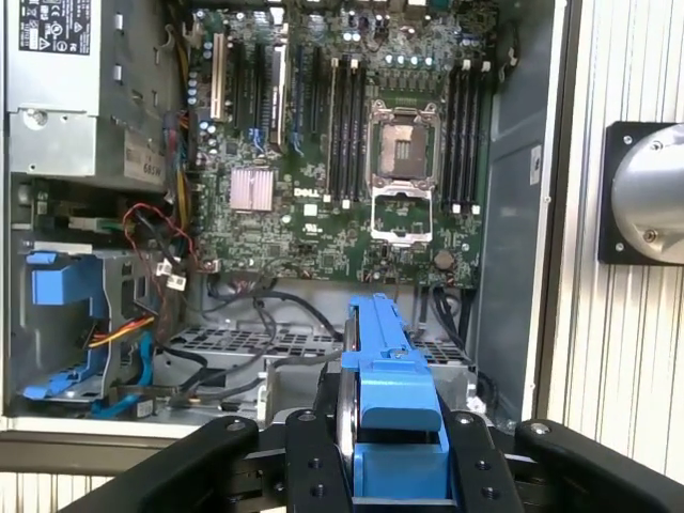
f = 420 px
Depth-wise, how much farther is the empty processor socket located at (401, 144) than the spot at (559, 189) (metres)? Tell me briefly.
0.142m, approximately.

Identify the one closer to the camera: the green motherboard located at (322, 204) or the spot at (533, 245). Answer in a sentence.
The spot at (533, 245) is nearer.

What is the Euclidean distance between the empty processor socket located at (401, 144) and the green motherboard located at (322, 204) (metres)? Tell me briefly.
~0.106m

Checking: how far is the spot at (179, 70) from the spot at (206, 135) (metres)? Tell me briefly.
Straight line: 0.070m.

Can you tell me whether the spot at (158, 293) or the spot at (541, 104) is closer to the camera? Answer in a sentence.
The spot at (541, 104) is nearer.

